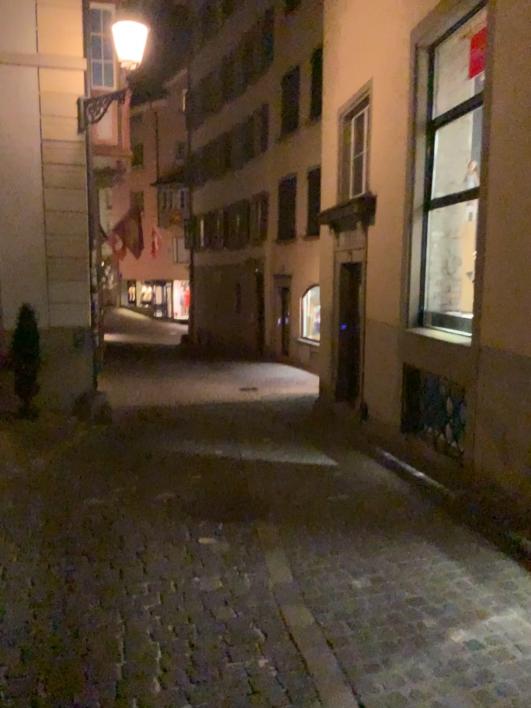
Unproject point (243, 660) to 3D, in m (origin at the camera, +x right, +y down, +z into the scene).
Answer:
(-0.10, 1.42, 2.67)

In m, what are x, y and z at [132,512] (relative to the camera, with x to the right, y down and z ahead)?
(-1.03, 1.30, 4.62)

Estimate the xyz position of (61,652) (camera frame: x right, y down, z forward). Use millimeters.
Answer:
(-927, 1396, 2684)

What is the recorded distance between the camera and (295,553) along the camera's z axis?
3.87m

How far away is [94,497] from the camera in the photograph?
4.91 meters

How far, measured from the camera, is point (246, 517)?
458cm

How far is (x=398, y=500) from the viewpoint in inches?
191

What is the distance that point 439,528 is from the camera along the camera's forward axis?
14.0 ft

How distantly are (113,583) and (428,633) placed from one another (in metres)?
1.74

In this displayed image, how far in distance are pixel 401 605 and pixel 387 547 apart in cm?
75

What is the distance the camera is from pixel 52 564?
3604 mm

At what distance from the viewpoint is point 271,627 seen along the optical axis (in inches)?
117

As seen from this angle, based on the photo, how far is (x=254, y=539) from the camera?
4121mm

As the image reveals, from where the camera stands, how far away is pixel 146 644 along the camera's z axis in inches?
110
